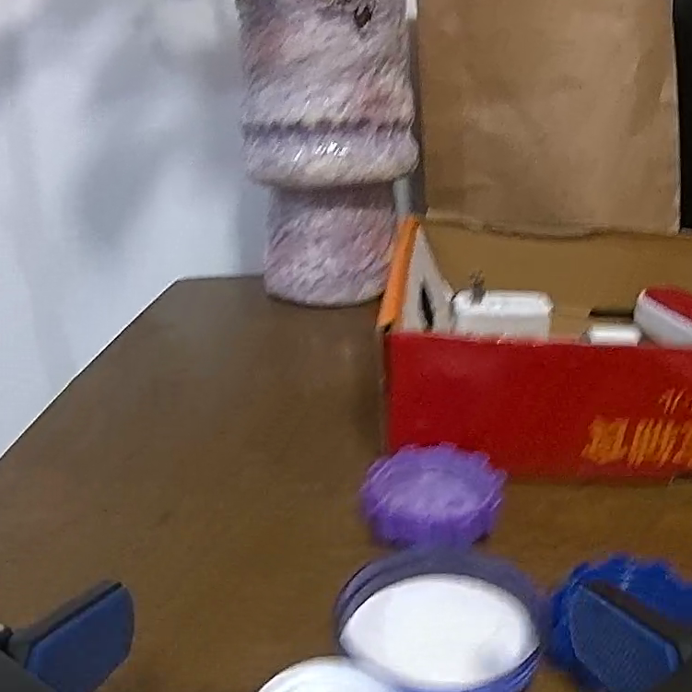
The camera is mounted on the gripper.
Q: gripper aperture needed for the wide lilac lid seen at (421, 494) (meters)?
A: Something like 0.054 meters.
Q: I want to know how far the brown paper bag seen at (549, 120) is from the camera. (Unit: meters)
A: About 0.470 meters from the camera.
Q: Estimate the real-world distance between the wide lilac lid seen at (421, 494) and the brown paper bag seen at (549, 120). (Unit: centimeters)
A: About 34.9 centimeters.
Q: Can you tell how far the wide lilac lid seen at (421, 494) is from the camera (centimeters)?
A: I'd say 26.4 centimeters.
